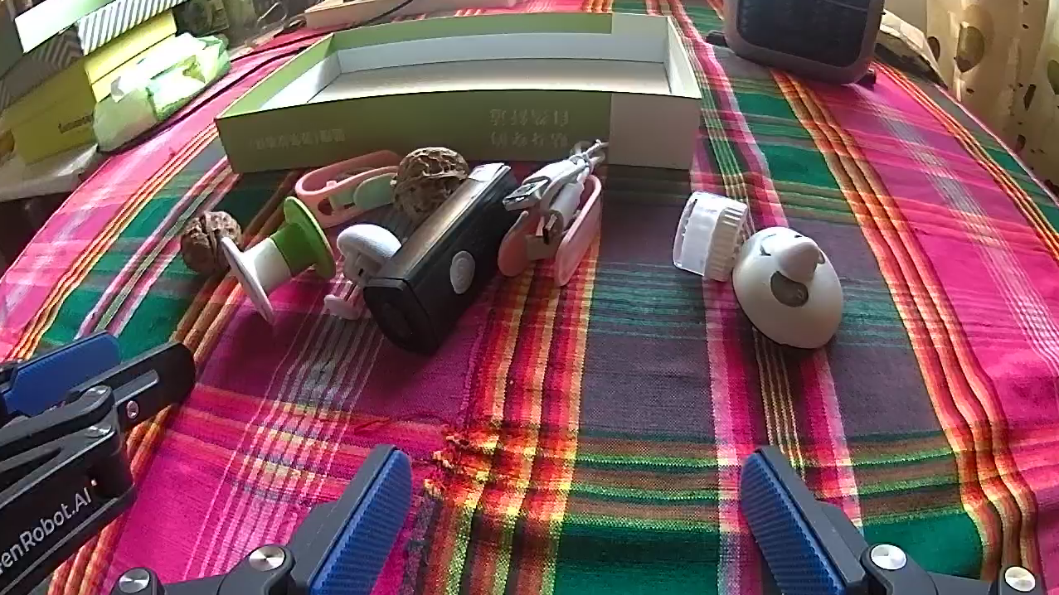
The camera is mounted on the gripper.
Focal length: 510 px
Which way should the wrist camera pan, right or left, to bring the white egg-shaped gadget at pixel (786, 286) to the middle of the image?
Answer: Right
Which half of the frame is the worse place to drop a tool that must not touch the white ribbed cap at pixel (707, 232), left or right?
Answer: Right
